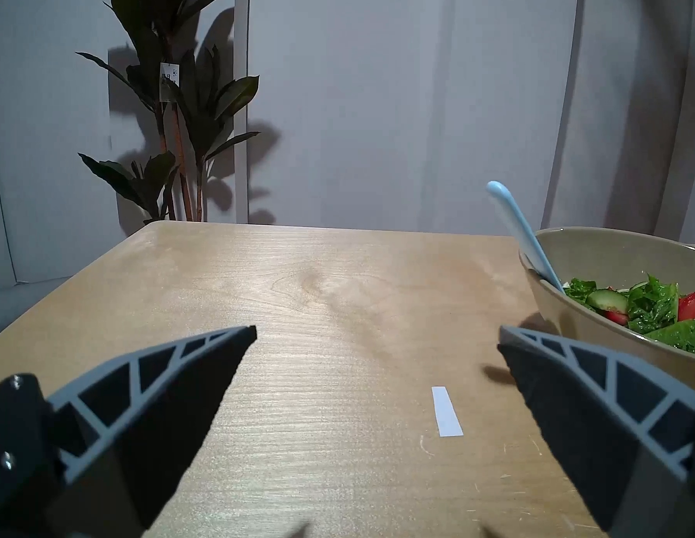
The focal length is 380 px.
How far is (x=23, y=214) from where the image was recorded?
163.6 centimetres

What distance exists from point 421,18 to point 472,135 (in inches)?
20.67

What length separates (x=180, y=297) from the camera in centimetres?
36.9

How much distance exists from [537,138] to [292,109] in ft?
3.355

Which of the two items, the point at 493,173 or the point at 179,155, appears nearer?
the point at 179,155

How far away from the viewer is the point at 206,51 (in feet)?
3.990

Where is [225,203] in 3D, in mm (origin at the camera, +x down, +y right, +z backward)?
(-253, -486, -1480)

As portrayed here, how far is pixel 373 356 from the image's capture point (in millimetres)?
301

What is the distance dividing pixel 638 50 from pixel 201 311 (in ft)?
6.885

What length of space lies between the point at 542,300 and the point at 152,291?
0.350 m

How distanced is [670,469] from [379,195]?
1.643m

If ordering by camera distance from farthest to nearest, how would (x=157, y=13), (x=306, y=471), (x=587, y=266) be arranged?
(x=157, y=13) > (x=587, y=266) > (x=306, y=471)

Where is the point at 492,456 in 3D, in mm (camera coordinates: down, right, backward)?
(113, 84, -217)

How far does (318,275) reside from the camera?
0.425m

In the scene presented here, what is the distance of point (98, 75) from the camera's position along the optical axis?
4.583ft

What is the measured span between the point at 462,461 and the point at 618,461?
0.557ft

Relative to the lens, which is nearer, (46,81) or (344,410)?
(344,410)

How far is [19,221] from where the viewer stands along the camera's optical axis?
1.650 m

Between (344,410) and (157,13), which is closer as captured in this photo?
(344,410)

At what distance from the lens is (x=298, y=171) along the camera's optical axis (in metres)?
1.622

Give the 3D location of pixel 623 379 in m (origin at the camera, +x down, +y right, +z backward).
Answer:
(0.024, 0.058, -0.072)

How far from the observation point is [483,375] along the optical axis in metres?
0.282

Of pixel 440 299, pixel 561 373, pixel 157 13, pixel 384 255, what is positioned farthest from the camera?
pixel 157 13
